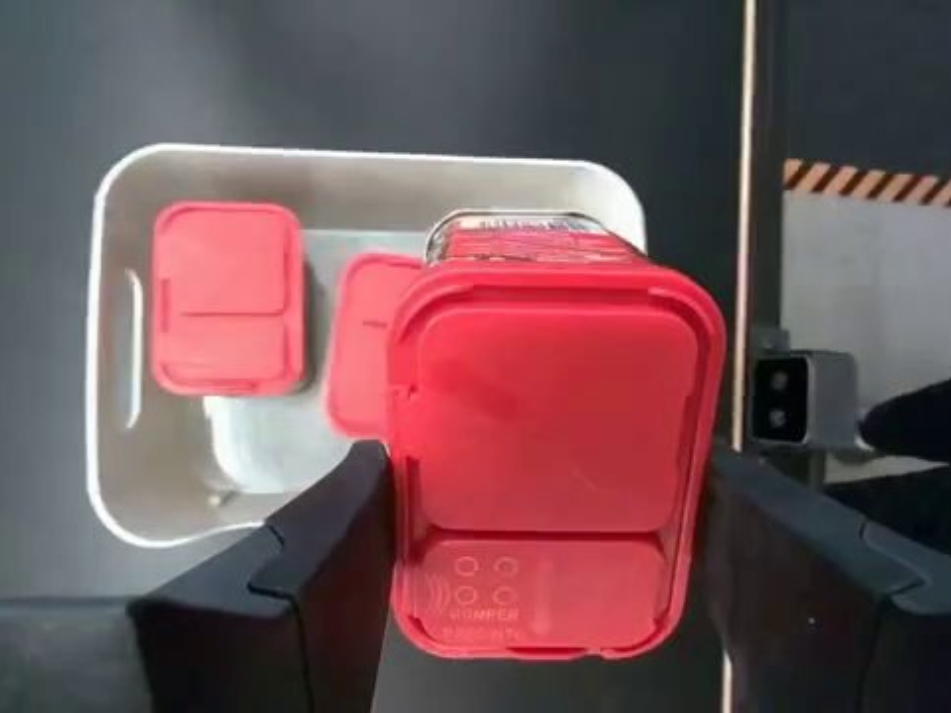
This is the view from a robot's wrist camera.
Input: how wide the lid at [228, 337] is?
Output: That'd be about 4.8 centimetres.
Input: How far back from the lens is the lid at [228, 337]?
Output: 21.5 centimetres, roughly.
